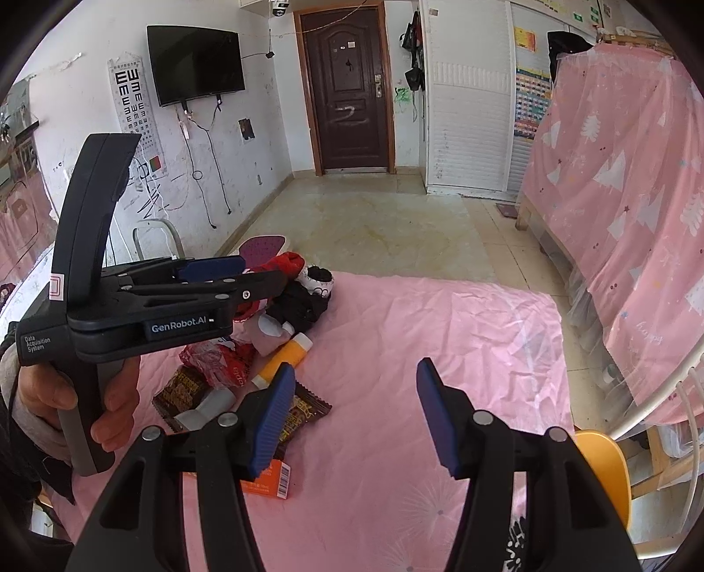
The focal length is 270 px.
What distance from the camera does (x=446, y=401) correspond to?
0.280ft

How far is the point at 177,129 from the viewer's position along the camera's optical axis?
3.504 ft

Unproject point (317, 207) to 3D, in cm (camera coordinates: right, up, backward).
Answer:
(-30.1, 78.9, -218.5)

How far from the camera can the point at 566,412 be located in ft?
0.49

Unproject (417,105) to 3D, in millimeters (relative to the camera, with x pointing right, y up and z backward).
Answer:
(608, 1829, -2005)

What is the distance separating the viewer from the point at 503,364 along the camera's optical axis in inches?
7.31

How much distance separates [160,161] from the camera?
1.02m

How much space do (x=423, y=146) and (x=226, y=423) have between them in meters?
2.63

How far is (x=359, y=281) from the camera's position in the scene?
0.28m

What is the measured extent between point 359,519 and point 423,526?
0.125 ft

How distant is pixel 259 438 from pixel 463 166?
251.2 cm

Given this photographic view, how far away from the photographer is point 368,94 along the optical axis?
2170 mm

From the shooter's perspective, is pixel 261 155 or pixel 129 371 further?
pixel 261 155

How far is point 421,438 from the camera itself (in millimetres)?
156

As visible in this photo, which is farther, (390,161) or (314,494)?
(390,161)

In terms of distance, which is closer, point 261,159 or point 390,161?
point 261,159

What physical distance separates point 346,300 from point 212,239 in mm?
1671
